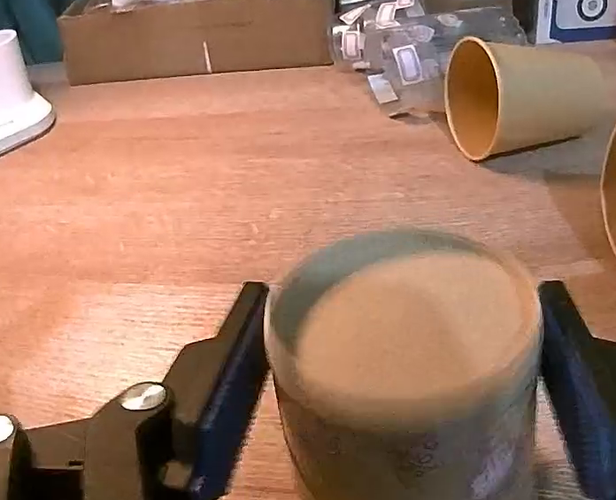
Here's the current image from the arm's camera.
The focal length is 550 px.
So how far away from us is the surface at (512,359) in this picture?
9.1 cm.
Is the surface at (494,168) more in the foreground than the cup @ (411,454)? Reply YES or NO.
NO.
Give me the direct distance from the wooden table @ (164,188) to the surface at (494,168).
19.1 cm.
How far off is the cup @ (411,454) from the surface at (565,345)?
3.5 cm.
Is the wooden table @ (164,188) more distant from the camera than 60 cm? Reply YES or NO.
NO.
